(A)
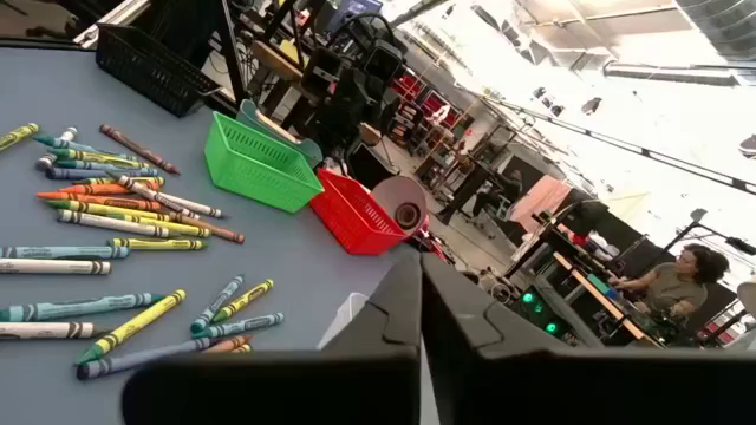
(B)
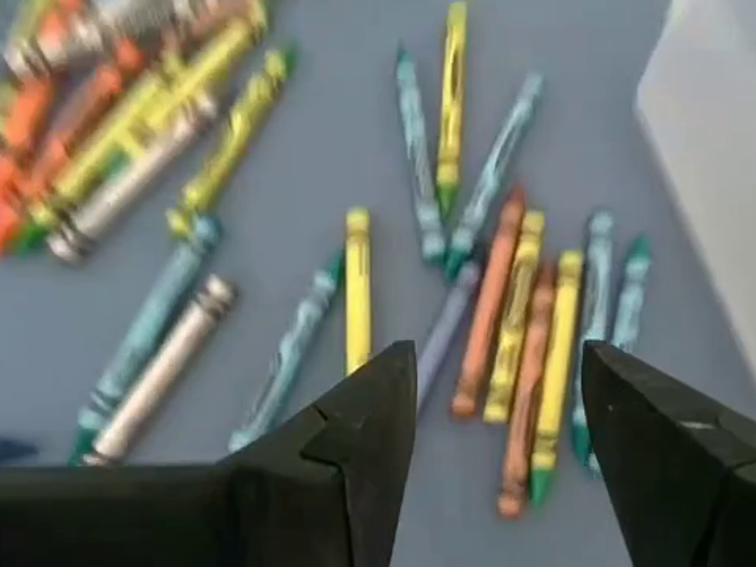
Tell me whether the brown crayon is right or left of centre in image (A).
left

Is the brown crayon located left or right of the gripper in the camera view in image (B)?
right

